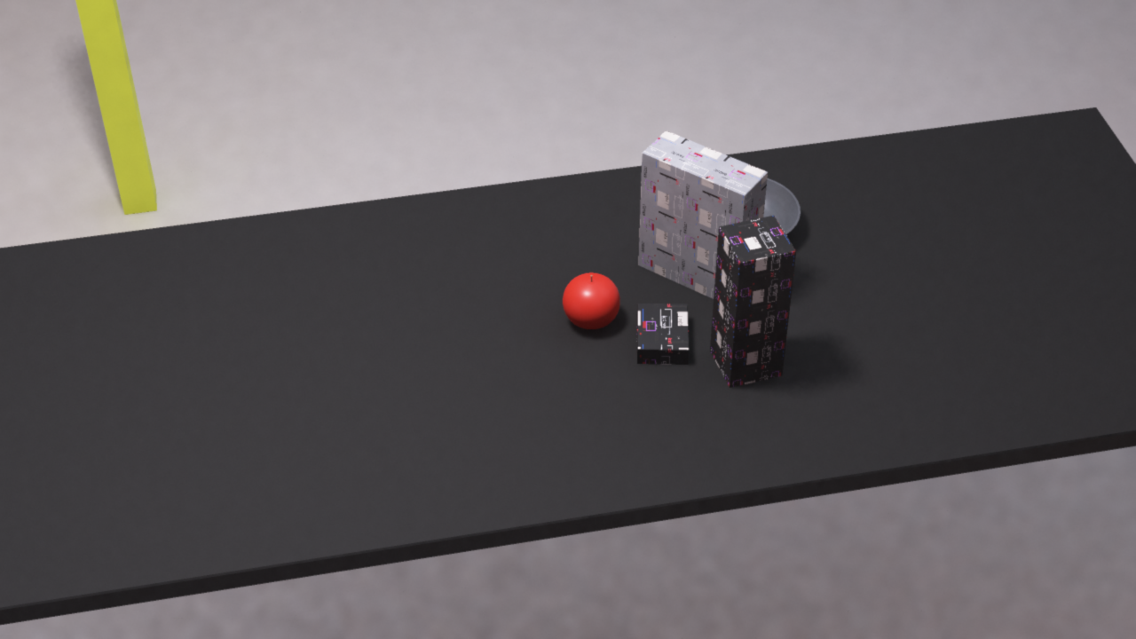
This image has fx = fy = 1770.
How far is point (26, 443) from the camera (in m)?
2.145
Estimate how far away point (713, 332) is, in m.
2.223
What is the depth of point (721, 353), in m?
2.213
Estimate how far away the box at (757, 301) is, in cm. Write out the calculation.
Actual span ≈ 9.5 cm
Opposite edges: (713, 298), (789, 304)
Apparent span = √((789 − 713)² + (304 − 298)²) = 76 px
Depth = focal length × actual span ÷ apparent span = 1770 × 9.5 ÷ 76 = 221.2 cm
